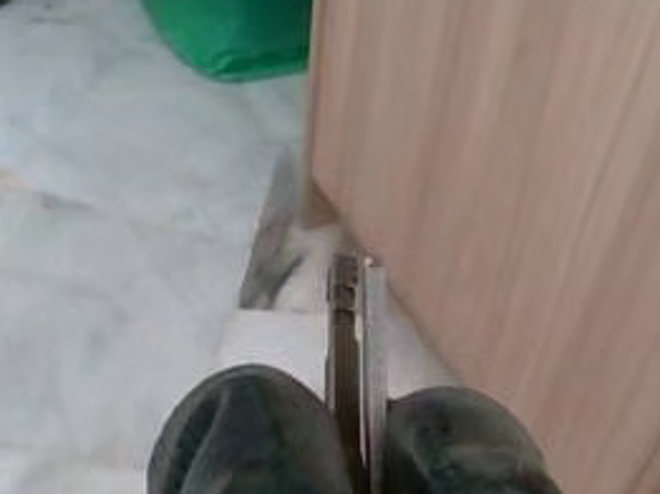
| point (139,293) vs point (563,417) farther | point (139,293) |
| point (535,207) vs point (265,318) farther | point (265,318) |
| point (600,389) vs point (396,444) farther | point (600,389) |
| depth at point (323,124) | 111 cm |
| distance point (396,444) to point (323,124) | 104 cm |
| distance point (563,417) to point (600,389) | 7 cm |
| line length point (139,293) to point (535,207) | 53 cm |
